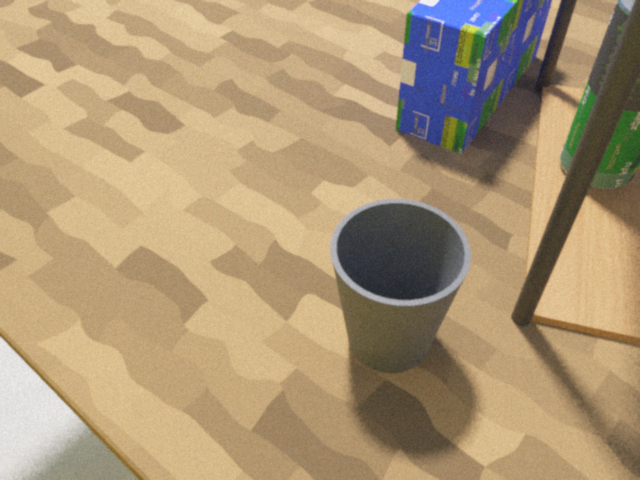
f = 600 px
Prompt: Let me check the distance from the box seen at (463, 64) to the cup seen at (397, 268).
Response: 162 mm

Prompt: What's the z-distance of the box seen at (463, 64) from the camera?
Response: 421 mm

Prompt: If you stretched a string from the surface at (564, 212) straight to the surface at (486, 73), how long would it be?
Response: 178 mm

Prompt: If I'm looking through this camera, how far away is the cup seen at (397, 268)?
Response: 356 mm

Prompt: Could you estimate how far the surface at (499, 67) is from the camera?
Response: 463 mm

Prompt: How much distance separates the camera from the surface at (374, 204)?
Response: 324 mm

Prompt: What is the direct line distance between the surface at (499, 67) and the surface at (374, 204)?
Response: 209 mm

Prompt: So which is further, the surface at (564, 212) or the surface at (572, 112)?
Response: the surface at (572, 112)

